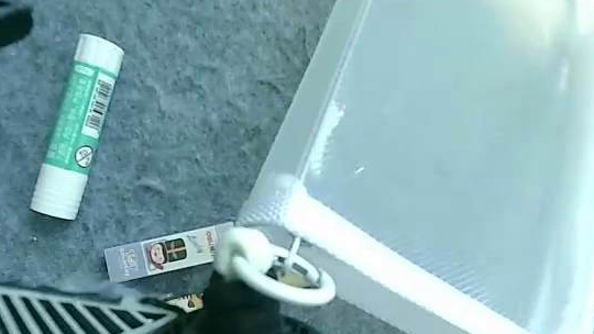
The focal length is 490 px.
The longest visible dimension of the green glue stick is 83 millimeters.
